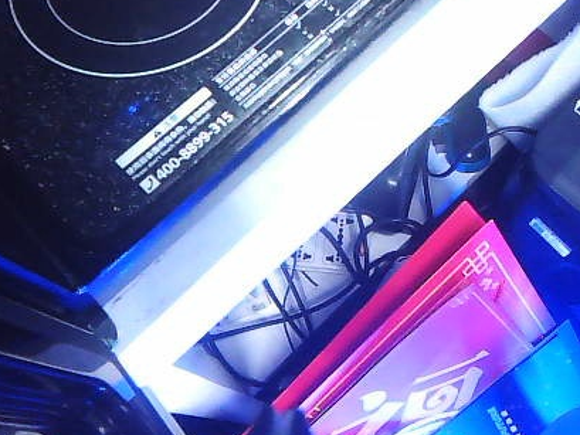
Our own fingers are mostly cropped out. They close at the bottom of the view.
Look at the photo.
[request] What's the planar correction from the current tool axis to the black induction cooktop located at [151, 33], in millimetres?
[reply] left by 105 millimetres, then down by 35 millimetres
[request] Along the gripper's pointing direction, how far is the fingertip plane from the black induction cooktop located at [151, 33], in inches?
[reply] 11.5 inches
